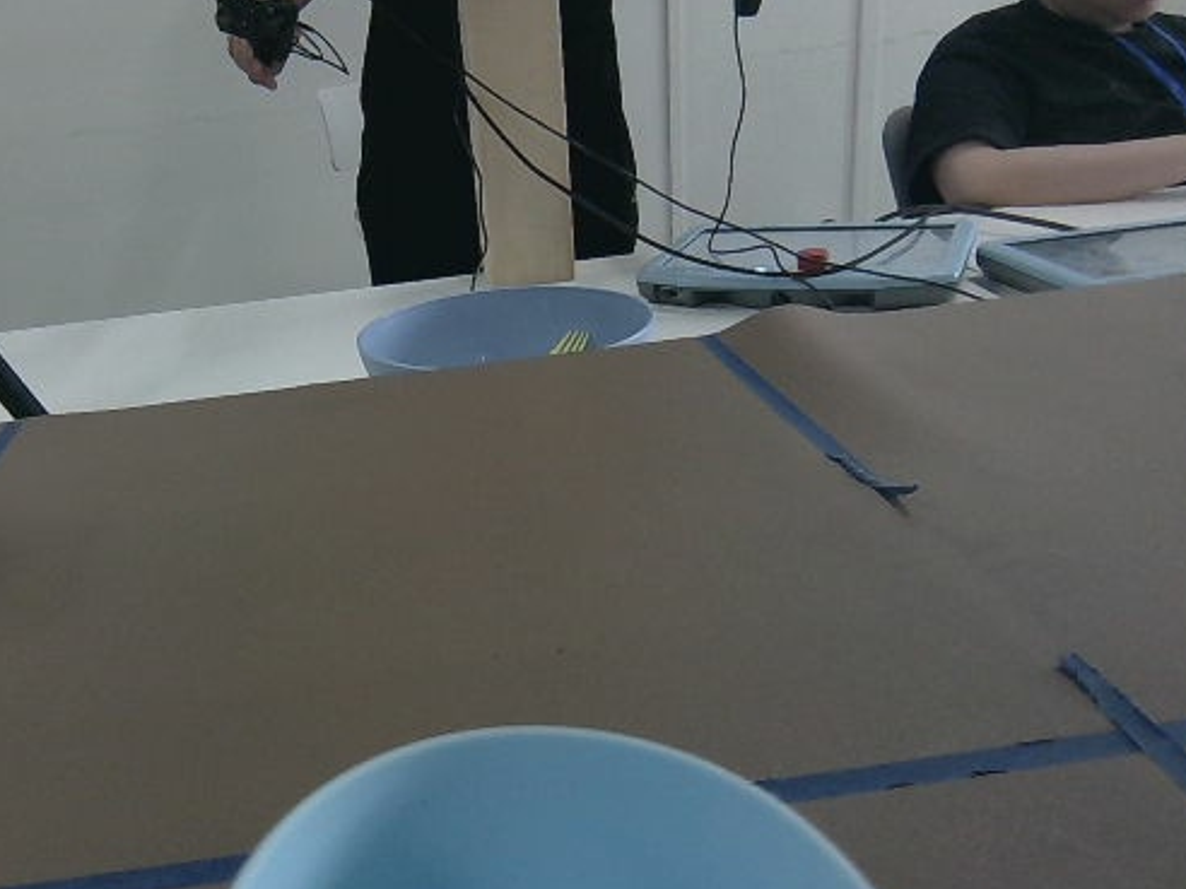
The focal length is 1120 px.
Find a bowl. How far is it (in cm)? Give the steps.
Position in the image: (480, 326)
Edge pixels: (357, 344), (646, 304)
Span in the image = √((646 − 357)² + (344 − 304)²) = 292 px
Actual span ≈ 19.7 cm
Depth = focal length × actual span ÷ span in the image = 1120 × 19.7 ÷ 292 = 75.6 cm
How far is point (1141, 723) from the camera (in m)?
0.30
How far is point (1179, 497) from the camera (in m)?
0.42
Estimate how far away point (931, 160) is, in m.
1.43
